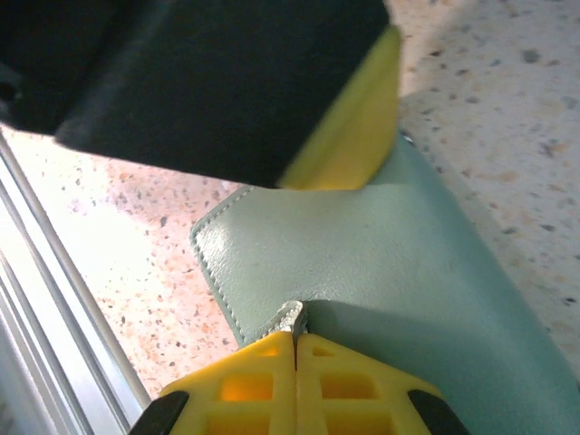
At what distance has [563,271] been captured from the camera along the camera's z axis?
88 millimetres

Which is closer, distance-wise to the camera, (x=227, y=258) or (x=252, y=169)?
(x=252, y=169)

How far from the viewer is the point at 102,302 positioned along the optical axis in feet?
0.563

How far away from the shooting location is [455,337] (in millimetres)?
92

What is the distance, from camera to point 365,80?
63 mm

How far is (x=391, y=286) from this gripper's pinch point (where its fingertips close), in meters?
0.032

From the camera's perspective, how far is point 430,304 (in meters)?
0.095

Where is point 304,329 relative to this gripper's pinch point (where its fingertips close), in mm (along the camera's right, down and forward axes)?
(3, -3, 10)

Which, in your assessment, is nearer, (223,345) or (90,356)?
(223,345)

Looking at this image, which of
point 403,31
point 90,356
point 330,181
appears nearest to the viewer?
point 330,181

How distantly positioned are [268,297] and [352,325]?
0.091 ft

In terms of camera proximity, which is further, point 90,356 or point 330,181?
point 90,356

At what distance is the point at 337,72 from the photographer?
0.198 feet

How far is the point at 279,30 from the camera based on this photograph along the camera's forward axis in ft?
0.177

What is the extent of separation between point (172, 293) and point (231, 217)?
0.053 metres

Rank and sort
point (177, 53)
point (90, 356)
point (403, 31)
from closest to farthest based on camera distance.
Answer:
point (177, 53), point (403, 31), point (90, 356)

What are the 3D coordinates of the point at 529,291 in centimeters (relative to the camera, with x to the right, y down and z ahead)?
(6.2, 1.8, 9.2)

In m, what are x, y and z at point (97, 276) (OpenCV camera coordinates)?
(-0.095, 0.027, 0.173)

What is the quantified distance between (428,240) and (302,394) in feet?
0.181

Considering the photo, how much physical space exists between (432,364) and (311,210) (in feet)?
0.178

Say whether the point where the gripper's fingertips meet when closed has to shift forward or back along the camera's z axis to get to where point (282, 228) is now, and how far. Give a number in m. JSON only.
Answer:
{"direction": "forward", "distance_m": 0.019}

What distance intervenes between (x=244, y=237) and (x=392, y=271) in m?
0.048

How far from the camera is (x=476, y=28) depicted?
95 millimetres

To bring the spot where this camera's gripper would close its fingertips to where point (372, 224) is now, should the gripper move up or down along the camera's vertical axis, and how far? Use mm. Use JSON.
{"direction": "up", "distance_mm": 34}

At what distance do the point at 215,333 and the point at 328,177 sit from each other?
0.308ft

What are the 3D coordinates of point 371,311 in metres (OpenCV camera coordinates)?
(0.023, 0.026, 0.101)

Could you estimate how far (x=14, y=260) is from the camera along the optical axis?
0.208m
